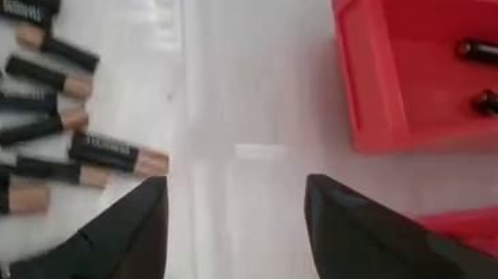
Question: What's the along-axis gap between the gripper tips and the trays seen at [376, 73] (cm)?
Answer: 12.4 cm

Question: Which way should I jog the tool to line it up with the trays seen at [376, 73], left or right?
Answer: right

